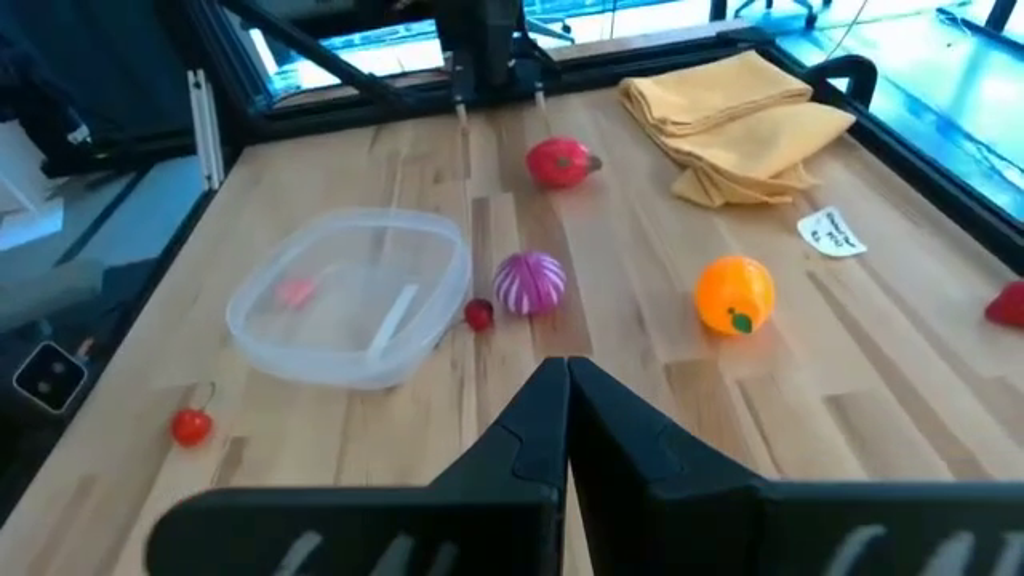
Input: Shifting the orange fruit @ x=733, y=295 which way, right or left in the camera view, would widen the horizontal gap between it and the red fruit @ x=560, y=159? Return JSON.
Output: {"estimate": "right"}
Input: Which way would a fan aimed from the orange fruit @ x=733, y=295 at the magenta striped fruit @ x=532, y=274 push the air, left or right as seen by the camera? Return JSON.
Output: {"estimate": "left"}
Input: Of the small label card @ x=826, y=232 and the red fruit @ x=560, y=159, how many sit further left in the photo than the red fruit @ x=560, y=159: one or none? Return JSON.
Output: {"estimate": "none"}
